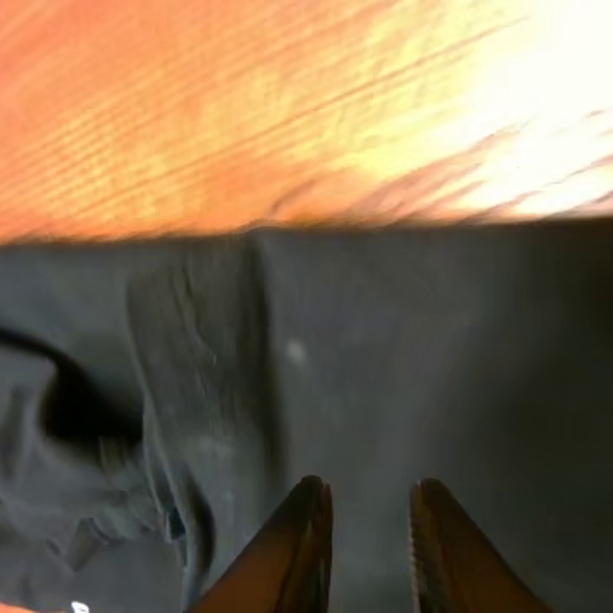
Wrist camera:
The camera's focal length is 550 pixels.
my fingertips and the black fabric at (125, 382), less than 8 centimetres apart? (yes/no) No
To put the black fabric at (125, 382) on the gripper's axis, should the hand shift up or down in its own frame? Down
